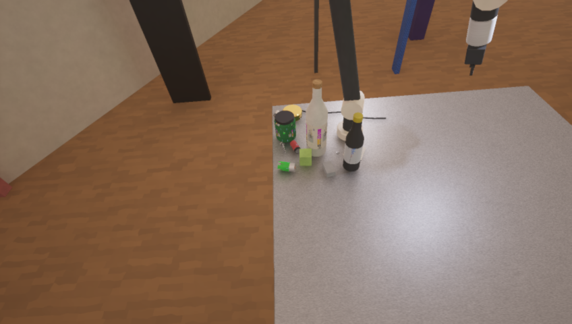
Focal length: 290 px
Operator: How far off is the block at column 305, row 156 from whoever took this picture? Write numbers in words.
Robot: Forty-one inches
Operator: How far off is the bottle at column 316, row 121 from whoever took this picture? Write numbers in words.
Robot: Thirty-eight inches
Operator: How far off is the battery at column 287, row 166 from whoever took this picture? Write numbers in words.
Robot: Forty-one inches
